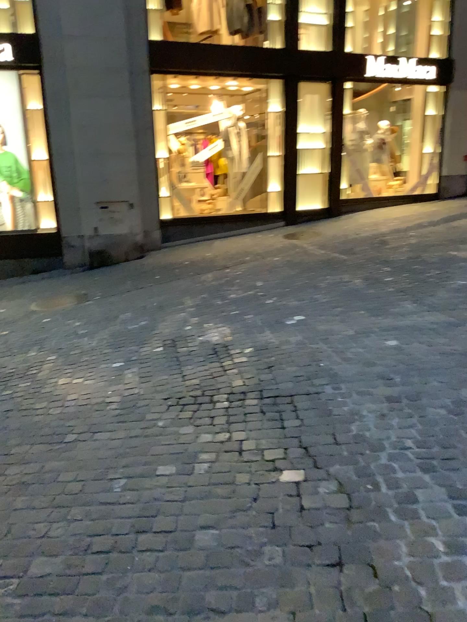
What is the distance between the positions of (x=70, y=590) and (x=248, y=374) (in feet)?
6.59

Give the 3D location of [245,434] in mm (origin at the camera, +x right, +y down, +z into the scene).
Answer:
(71, 704, 2771)

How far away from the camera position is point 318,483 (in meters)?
2.25

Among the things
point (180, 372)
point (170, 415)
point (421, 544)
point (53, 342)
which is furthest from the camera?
point (53, 342)

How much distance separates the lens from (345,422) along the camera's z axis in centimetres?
277

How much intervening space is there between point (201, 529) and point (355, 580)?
618 mm

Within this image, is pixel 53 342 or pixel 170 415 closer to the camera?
pixel 170 415

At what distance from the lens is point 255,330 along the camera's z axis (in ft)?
14.8

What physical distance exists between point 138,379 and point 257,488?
170 centimetres

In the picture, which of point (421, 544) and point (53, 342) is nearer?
point (421, 544)

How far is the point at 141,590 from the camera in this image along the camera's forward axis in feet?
5.73

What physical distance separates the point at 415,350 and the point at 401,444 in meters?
1.32

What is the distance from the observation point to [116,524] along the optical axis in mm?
2104

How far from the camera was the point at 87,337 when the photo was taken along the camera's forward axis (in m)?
4.86

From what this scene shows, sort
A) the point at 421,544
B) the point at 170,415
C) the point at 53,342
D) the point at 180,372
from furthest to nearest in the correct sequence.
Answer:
the point at 53,342 > the point at 180,372 > the point at 170,415 > the point at 421,544

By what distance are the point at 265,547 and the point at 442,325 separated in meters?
2.77

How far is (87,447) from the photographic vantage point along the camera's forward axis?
2.82 meters

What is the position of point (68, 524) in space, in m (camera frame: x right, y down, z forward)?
(-0.68, 0.92, 2.14)

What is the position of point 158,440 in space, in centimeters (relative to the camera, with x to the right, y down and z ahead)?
(-41, 74, 281)

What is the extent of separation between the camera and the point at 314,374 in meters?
3.46

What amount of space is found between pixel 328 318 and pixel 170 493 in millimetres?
2623

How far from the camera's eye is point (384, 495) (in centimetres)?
211
